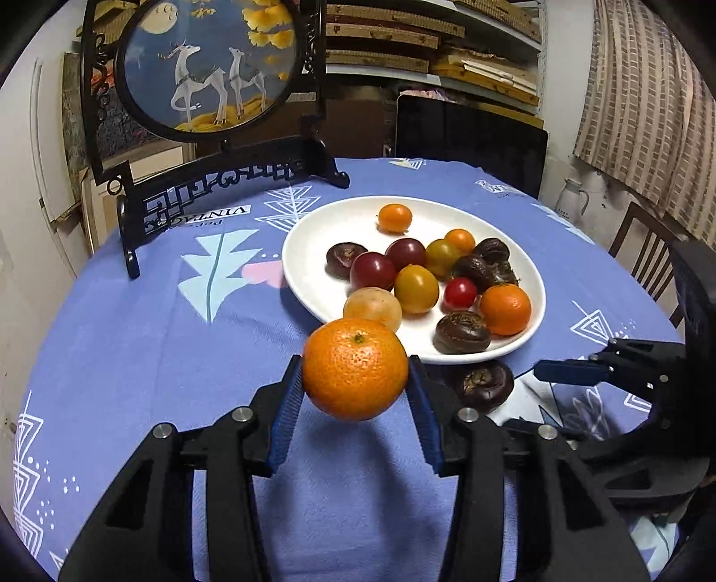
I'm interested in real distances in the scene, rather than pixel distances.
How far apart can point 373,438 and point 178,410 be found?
0.438ft

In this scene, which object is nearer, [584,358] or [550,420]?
[550,420]

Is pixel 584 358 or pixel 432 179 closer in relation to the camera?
pixel 584 358

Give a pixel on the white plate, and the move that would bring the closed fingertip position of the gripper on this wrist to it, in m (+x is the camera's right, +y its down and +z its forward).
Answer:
(309, 233), offset (-0.046, -0.097, 0.146)

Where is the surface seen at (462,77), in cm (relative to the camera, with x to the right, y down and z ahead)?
(51.0, -101.8, 91.7)

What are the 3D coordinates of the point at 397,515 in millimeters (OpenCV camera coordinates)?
(24, 121, 113)

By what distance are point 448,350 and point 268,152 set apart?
0.41 meters

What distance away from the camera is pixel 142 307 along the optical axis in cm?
22.1

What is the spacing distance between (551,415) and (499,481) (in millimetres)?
167

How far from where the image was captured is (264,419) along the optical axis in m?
0.08

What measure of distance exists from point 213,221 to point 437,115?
1.09 meters

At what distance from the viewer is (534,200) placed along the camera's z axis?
19.65 inches

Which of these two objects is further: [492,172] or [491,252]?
[492,172]

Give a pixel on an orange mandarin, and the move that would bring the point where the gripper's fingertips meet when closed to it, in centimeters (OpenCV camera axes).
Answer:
[356,368], offset (0.1, -0.8, -3.5)

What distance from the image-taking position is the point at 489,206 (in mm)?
431

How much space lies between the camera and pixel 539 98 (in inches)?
41.84

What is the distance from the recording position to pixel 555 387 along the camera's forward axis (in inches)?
6.87

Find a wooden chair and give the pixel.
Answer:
(645, 251)

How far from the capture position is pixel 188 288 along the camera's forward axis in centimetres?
24.3

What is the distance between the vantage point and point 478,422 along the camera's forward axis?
0.07 metres

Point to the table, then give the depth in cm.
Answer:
(134, 340), 18.9 cm
